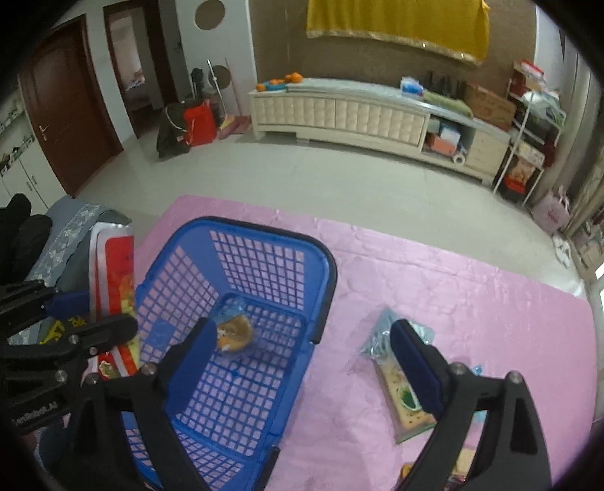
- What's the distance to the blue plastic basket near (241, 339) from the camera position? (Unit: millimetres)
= 263
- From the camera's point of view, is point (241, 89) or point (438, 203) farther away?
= point (241, 89)
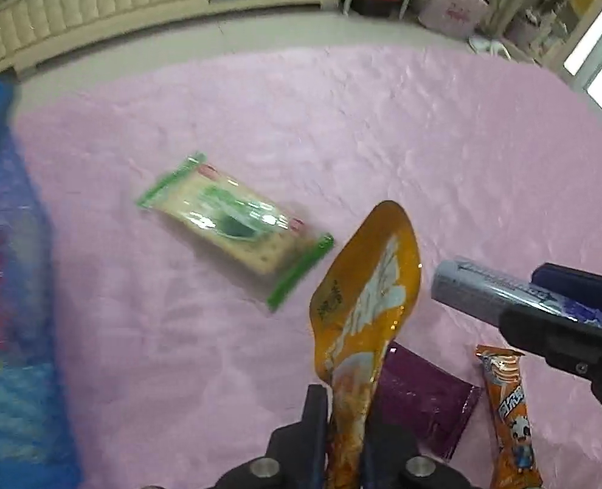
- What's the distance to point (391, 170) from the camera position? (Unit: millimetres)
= 315
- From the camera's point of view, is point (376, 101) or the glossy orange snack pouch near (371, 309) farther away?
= point (376, 101)
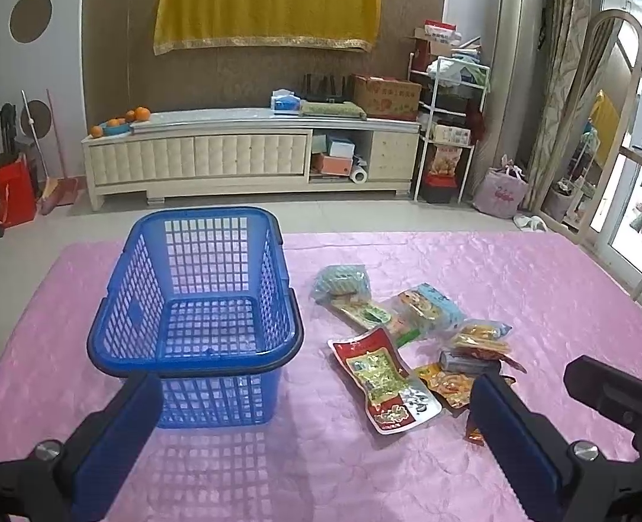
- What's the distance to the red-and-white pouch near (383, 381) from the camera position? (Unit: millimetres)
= 394
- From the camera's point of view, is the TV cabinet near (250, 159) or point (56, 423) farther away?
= TV cabinet near (250, 159)
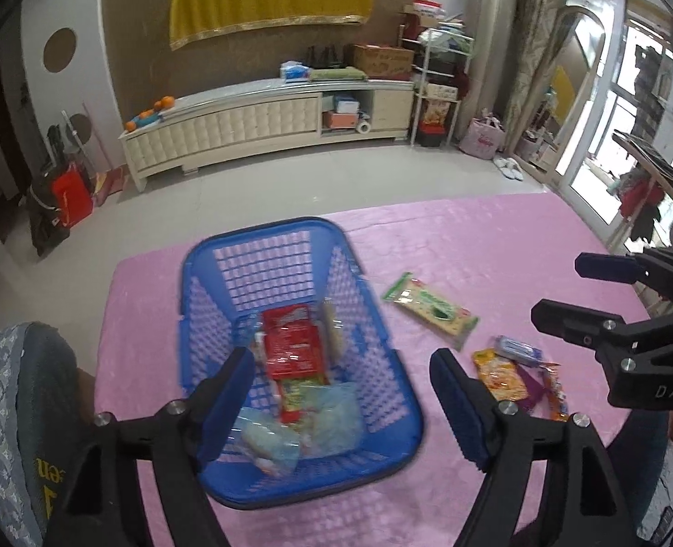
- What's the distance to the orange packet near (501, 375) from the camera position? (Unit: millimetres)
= 307
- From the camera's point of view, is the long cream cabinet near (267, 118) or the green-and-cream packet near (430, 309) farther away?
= long cream cabinet
